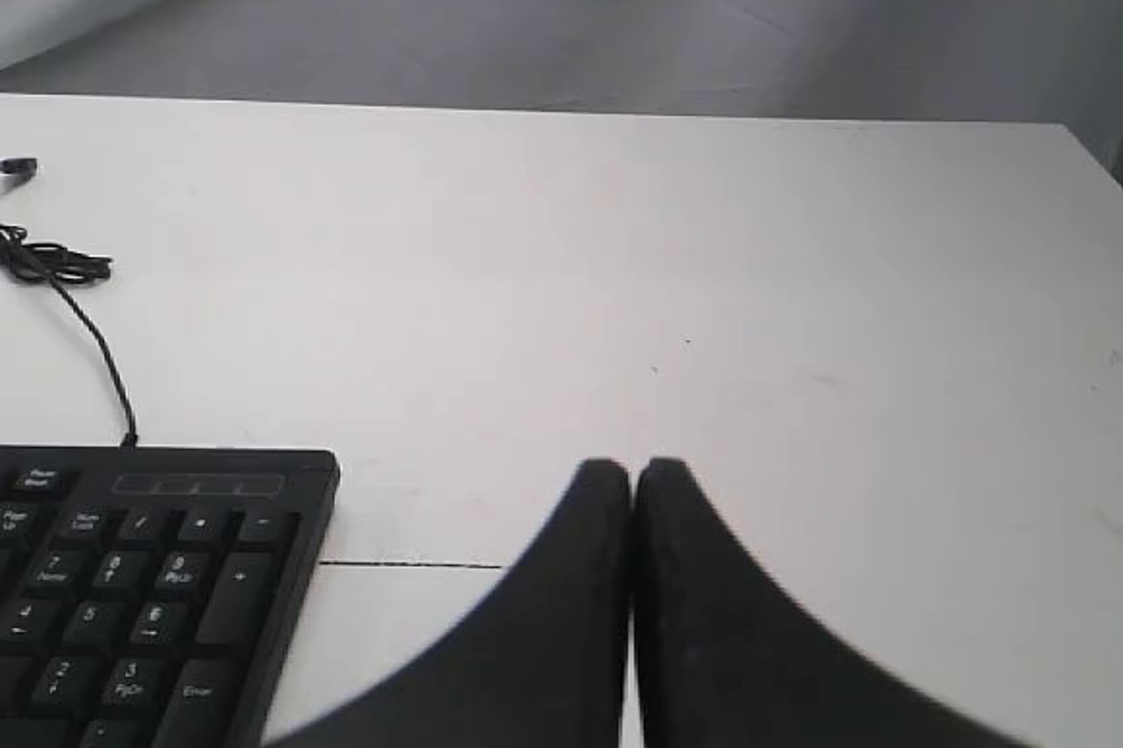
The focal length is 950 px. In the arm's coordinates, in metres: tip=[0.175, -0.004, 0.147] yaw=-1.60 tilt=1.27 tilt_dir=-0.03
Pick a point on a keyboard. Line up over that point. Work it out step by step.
Keyboard: pixel (157, 567)
Where the gripper would land: below the image
Offset right in the image ~ -0.138 m
Offset up in the image ~ 0.115 m
Image right, in the arm's axes = (cos(yaw), sin(yaw)) = (cos(-1.60), sin(-1.60)) = (-0.029, -1.000)
Image up, in the arm's axes = (-sin(yaw), cos(yaw)) = (1.000, -0.029)
Move = offset right * image right + offset up * image up = -0.138 * (-0.029, -1.000) + 0.115 * (1.000, -0.029) = (0.119, 0.135) m
New position = tip + move = (0.175, -0.004) + (0.119, 0.135) = (0.294, 0.131) m
Length of the move = sqrt(0.119**2 + 0.135**2) = 0.180 m
Lined up before the move (within 0.02 m)? 0.180 >= 0.02, so no
